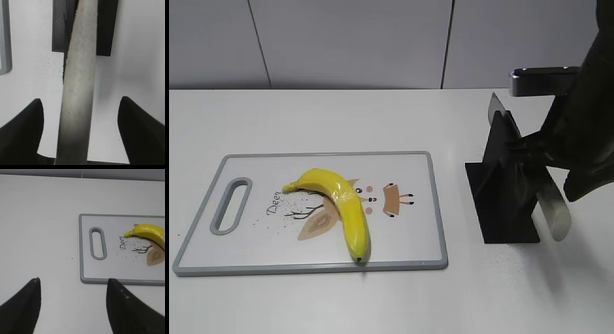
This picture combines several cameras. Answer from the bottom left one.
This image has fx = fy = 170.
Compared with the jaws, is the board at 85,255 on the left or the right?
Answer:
Easy: right.
